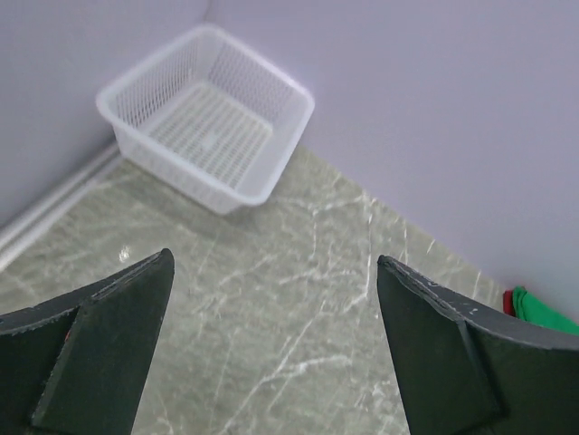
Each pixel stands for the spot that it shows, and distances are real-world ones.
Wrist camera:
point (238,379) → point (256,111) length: 52.0 centimeters
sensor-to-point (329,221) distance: 70.3 centimeters
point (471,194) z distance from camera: 74.1 centimeters
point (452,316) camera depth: 8.4 centimeters
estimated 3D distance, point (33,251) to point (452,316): 48.8 centimeters
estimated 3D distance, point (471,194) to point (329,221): 31.2 centimeters
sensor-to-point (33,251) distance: 42.5 centimeters
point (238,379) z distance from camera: 46.3 centimeters
